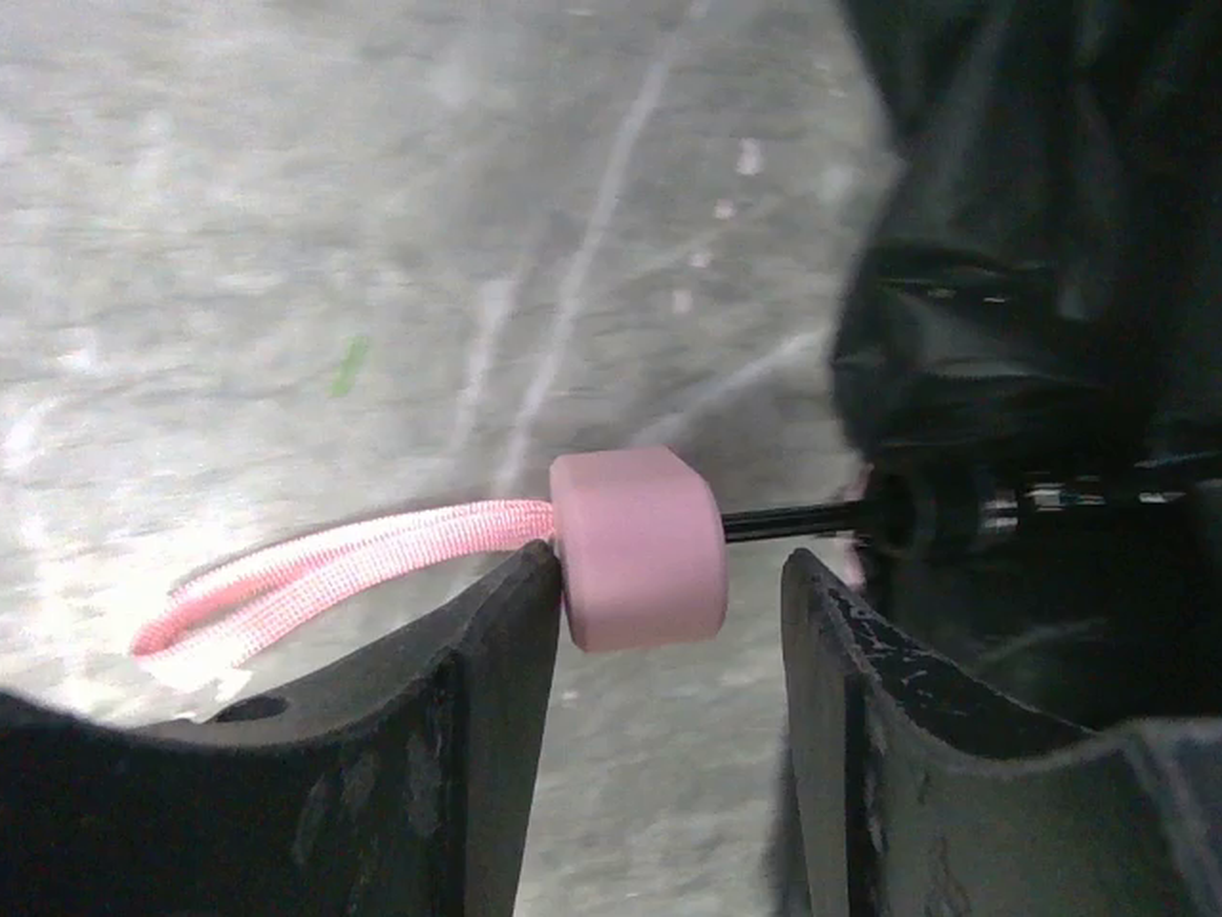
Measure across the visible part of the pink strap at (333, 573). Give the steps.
True span ~ 7.6 cm
Opposite edges: (135, 656), (507, 501)
Span in the image = sqrt((507 - 135)**2 + (656 - 501)**2) = 403 px
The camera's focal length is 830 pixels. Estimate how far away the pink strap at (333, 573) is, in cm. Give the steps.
Depth = focal length * true span / span in the image = 830 * 7.6 / 403 = 15.7 cm
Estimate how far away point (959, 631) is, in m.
0.175
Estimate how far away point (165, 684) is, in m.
0.159
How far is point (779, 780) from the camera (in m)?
0.211
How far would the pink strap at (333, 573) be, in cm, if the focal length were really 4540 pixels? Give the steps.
Depth = focal length * true span / span in the image = 4540 * 7.6 / 403 = 85.6 cm
